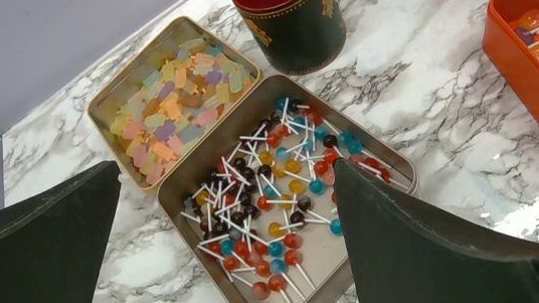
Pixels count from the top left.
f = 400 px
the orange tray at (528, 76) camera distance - 32.2 cm.
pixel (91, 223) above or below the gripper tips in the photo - Below.
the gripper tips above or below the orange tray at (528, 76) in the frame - Below.
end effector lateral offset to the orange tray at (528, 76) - 24.6 cm to the right.
